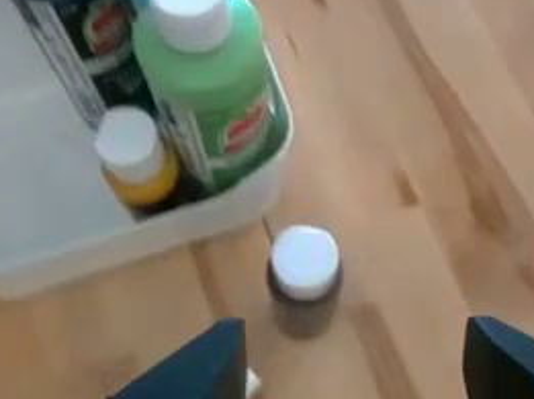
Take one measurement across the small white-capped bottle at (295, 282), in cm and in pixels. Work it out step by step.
Actual size ≈ 3.0 cm
Edge pixels: (267, 282), (340, 282)
Apparent size = 340 - 267 = 73 px
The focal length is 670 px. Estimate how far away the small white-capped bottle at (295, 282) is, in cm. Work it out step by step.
Depth = focal length * actual size / apparent size = 670 * 3.0 / 73 = 27.5 cm
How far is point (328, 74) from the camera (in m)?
0.41
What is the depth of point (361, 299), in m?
0.36
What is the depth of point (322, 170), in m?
0.39
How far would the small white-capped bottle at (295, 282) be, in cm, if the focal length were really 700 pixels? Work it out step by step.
Depth = focal length * actual size / apparent size = 700 * 3.0 / 73 = 28.8 cm
